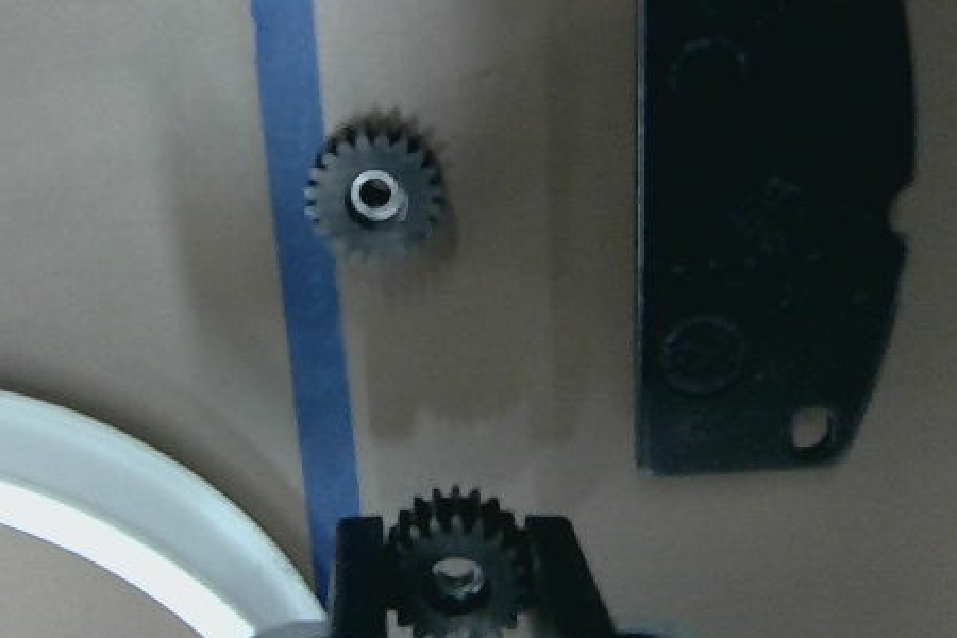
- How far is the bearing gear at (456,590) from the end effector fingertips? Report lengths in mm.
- 16 mm
